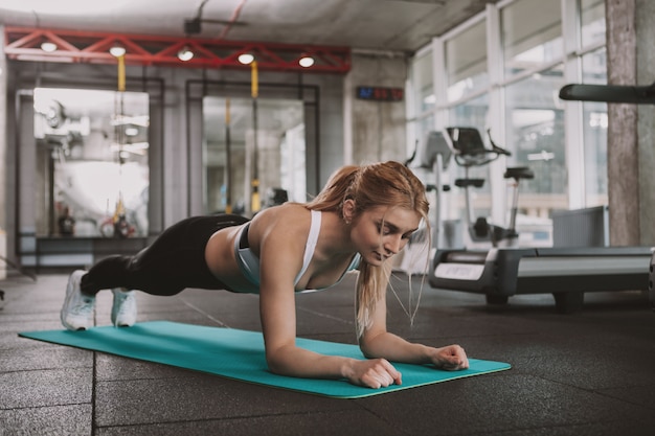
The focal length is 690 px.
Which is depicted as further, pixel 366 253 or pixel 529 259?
pixel 529 259

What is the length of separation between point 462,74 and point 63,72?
19.0 ft

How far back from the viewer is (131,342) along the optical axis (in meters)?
2.71

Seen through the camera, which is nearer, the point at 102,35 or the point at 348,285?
the point at 348,285

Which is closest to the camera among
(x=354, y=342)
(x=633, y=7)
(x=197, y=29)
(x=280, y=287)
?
(x=280, y=287)

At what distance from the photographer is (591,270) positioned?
403 centimetres

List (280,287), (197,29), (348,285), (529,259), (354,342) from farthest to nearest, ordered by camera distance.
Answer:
(197,29), (348,285), (529,259), (354,342), (280,287)

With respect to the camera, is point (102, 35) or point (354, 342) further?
point (102, 35)

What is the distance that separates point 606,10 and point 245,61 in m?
5.54

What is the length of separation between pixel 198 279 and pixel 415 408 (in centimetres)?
105

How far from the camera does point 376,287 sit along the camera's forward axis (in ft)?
6.64

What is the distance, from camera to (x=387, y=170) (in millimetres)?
1805

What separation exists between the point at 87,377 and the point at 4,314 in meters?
2.46

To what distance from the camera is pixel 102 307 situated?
462cm

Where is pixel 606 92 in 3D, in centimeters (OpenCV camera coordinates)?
(128, -58, 316)

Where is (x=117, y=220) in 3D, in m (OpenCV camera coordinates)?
(-3.01, 0.03, 9.88)

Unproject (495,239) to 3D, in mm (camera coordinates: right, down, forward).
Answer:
(1608, 210, 6582)

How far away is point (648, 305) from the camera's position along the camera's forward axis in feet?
14.3

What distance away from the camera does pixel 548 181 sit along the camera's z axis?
7684mm

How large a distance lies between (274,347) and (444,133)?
223 inches

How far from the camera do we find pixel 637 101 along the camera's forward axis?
3.29 metres

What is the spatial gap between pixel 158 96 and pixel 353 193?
910cm

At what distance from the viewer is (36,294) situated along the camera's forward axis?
5.91 metres
